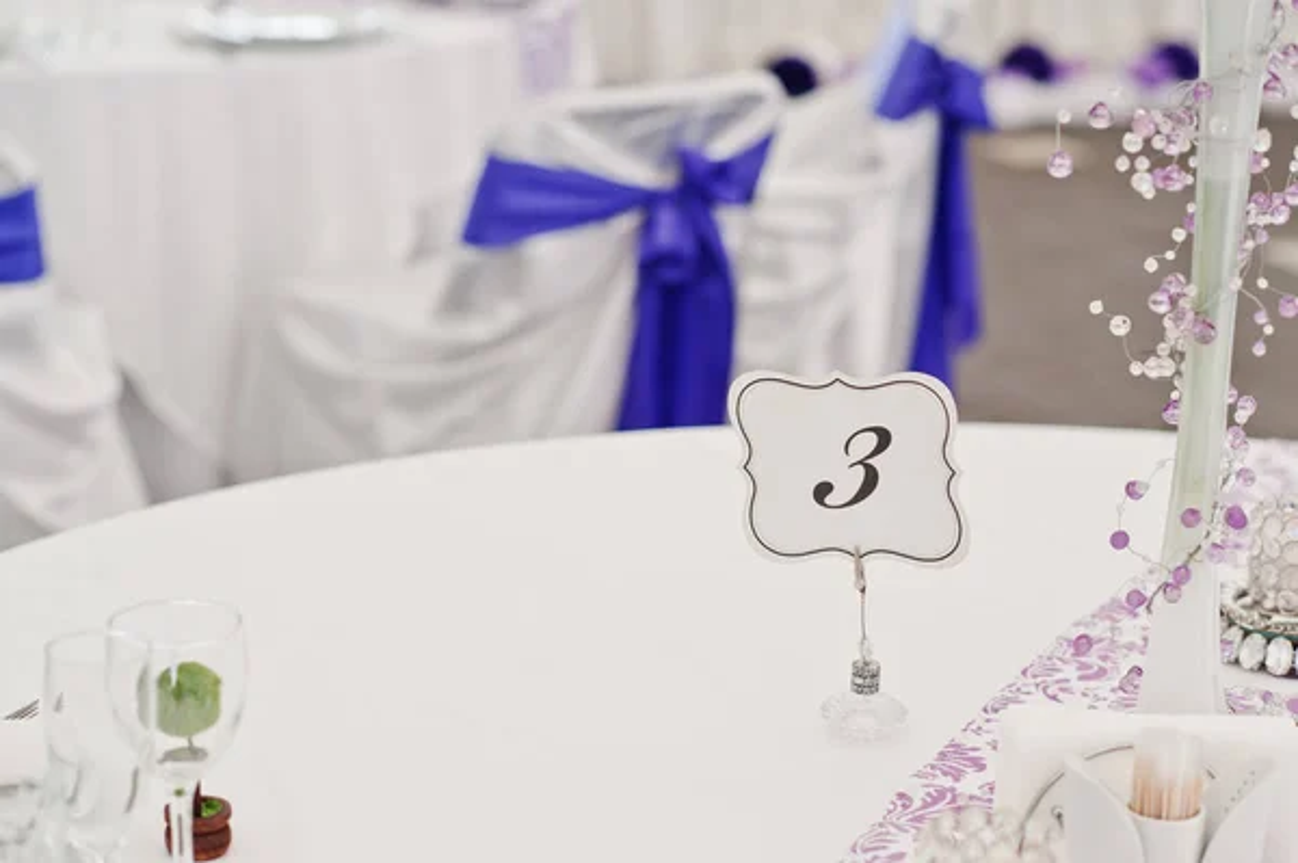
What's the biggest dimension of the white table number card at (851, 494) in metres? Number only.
0.17
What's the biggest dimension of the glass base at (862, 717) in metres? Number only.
0.04
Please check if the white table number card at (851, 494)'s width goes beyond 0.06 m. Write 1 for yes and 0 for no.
1
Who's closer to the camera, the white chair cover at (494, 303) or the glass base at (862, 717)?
glass base
